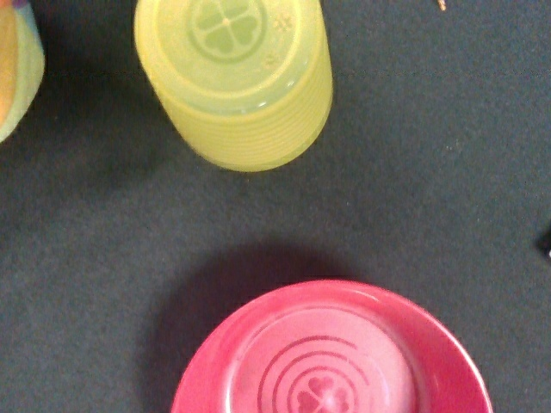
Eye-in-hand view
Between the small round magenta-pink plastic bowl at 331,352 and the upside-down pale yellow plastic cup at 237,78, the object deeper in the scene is the small round magenta-pink plastic bowl.
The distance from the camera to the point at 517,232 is two hundred thirty-four millimetres.
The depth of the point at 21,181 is two hundred thirty-six millimetres.
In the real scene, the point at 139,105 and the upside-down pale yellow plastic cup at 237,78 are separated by ninety-seven millimetres, point to point.
